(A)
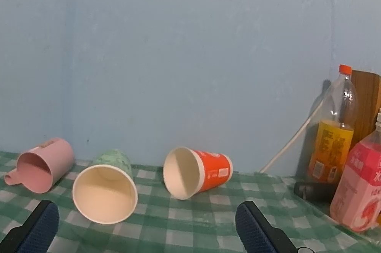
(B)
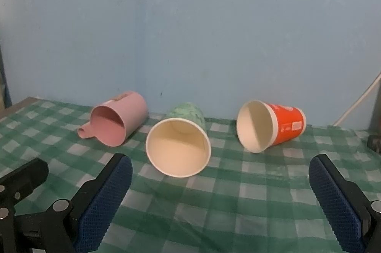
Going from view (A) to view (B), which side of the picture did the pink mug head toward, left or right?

Right

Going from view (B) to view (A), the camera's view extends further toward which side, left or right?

Right

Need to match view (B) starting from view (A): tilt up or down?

Down

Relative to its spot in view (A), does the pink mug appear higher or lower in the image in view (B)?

Higher

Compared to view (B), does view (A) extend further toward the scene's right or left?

Right

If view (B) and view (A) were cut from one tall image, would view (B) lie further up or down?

Down

